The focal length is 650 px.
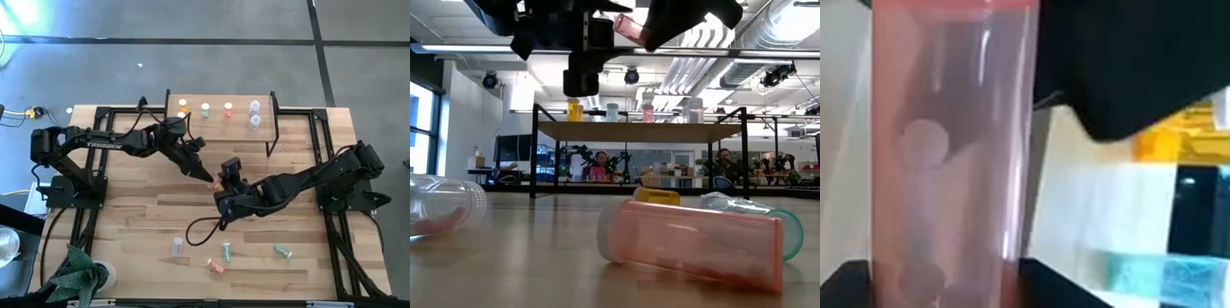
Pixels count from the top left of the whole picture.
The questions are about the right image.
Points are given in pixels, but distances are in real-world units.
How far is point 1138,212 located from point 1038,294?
333 millimetres

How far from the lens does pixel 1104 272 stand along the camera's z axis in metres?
0.372

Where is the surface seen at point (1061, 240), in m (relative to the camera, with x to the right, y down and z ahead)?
(0.016, 0.042, 0.323)

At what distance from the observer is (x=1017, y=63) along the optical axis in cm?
9.7

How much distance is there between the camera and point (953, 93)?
0.093 metres

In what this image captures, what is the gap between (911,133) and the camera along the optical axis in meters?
0.095

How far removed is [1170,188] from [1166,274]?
0.418 feet

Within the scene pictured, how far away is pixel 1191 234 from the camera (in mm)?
2900

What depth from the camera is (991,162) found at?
0.316 ft

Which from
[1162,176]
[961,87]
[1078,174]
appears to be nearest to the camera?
[961,87]

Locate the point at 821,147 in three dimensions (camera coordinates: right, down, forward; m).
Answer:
(-0.122, -0.004, 0.377)

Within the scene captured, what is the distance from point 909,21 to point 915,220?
2.9cm

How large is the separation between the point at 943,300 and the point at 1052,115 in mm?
222

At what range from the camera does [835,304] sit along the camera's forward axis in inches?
3.26

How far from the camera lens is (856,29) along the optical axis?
0.405 m

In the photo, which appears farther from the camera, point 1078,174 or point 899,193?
point 1078,174

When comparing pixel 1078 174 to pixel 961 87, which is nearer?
pixel 961 87

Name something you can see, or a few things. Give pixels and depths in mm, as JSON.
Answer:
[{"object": "pink bottle", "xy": [949, 176], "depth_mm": 95}]
